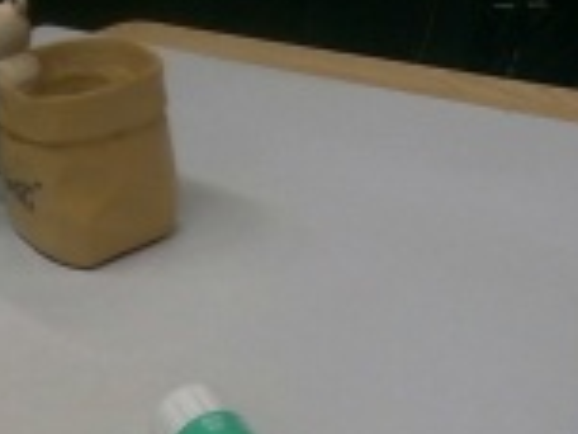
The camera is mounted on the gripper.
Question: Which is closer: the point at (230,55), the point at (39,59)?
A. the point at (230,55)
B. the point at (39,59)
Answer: B

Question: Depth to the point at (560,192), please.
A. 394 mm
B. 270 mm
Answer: A

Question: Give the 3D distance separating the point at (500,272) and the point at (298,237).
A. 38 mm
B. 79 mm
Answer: B

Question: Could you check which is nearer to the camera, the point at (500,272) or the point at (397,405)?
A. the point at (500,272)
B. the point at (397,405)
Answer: B

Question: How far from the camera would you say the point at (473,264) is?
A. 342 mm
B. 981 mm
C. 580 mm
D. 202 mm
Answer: A

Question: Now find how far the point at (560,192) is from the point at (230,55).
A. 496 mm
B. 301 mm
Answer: B

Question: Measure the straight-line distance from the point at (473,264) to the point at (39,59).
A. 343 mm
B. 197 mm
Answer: B

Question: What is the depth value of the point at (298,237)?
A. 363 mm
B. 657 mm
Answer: A

